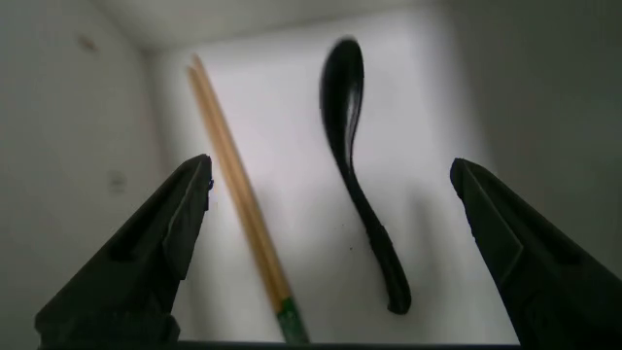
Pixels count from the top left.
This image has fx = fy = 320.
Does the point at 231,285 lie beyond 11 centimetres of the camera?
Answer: yep
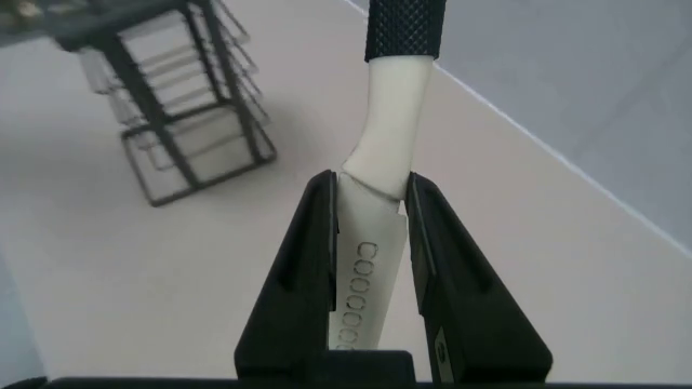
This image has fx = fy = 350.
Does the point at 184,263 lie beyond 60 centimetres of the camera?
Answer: nope
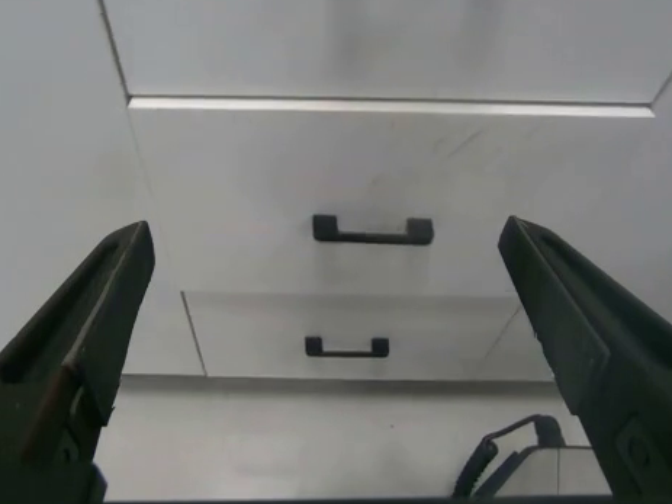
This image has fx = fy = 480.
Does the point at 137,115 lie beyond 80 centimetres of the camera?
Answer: nope
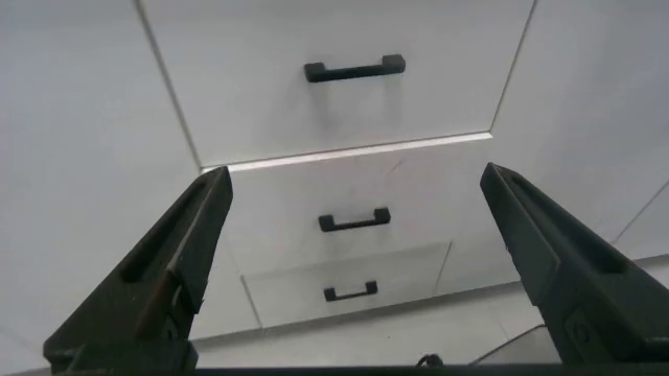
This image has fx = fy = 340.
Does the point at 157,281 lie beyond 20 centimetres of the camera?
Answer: nope
